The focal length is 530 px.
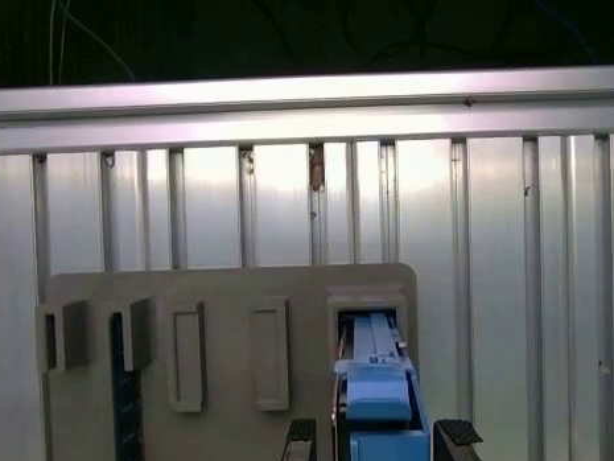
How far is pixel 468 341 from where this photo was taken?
0.946 feet

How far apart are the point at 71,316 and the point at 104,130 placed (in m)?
0.10

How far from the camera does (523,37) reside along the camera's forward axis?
3.541ft

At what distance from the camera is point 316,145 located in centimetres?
29.8

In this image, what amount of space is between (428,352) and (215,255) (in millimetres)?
131

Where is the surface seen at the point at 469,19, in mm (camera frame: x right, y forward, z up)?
(344, 1090, 448)

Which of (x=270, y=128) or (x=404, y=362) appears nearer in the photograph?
(x=404, y=362)

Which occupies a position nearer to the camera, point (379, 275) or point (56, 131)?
point (379, 275)

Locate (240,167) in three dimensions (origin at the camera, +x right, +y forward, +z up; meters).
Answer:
(-0.037, 0.304, 0.036)

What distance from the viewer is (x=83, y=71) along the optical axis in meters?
1.18

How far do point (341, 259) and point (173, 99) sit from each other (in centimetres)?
13.0

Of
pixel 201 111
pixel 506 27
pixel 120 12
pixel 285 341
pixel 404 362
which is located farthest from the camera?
pixel 120 12

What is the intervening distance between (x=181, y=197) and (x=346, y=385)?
7.29 inches

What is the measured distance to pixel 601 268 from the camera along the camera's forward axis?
282 mm

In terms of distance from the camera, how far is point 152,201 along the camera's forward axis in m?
0.30

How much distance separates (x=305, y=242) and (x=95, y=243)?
0.12 m

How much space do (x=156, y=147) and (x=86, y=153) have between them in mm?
40

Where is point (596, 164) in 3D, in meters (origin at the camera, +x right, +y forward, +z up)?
(0.162, 0.282, 0.037)

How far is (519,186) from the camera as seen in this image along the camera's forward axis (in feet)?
0.93

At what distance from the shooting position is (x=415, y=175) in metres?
0.29

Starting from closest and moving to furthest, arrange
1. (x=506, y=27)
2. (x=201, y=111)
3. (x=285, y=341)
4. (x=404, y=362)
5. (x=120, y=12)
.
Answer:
(x=404, y=362) < (x=285, y=341) < (x=201, y=111) < (x=506, y=27) < (x=120, y=12)

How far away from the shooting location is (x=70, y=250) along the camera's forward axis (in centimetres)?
30.8

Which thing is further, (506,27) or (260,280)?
(506,27)
